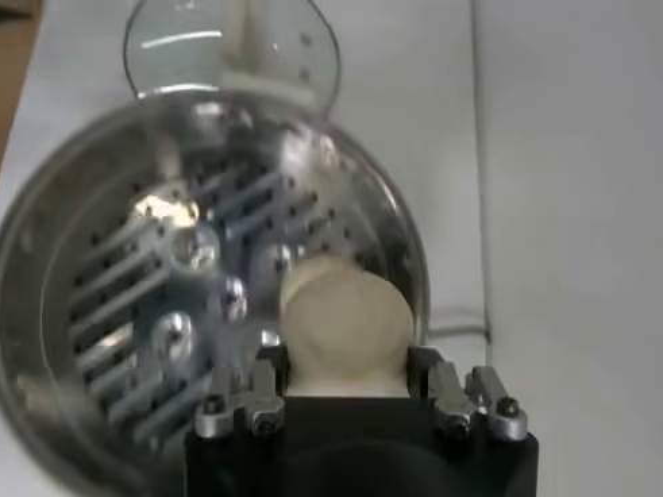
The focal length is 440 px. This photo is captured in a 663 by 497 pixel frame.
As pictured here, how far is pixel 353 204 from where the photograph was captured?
0.396 metres

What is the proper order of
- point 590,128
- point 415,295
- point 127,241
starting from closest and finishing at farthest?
point 415,295 → point 127,241 → point 590,128

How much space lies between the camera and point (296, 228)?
15.51 inches

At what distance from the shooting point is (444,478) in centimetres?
12.3

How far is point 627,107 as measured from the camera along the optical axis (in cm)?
39.5

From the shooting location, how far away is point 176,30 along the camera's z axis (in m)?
0.587

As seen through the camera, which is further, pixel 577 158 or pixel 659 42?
pixel 577 158

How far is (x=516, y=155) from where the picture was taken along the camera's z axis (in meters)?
0.556

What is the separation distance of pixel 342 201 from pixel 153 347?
0.660 feet

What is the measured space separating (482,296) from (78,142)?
47.5 cm

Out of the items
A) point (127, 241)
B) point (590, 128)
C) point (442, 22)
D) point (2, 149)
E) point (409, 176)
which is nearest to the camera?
point (127, 241)

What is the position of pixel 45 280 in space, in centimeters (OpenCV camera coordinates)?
(-22.5, 2.5, 34.1)

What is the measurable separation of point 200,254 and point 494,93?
479 millimetres

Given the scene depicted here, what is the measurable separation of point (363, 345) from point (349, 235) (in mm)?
185

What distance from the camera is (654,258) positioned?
0.352 metres

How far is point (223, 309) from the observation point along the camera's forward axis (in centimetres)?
36.7

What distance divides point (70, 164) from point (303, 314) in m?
0.211

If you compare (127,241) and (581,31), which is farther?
(581,31)

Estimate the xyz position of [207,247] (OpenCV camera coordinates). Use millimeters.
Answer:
(-107, 0, 378)

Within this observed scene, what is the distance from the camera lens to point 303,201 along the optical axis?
1.317 feet

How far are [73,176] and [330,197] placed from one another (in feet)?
0.678

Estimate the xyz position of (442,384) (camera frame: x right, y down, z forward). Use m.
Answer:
(0.046, 0.056, 0.183)

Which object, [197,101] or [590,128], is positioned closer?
[197,101]
